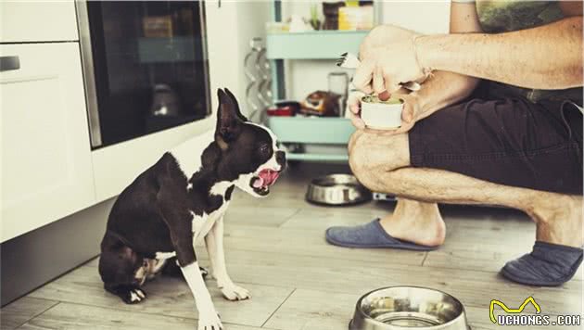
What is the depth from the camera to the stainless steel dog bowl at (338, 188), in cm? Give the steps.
Edges: (305, 193), (371, 193)
True size across the line of sight ≈ 25.9 cm
Size in pixels = 371 - 305 = 66 px
Focal length ≈ 630 px
Depth = focal length × true size / size in pixels = 630 × 25.9 / 66 = 247.2 cm
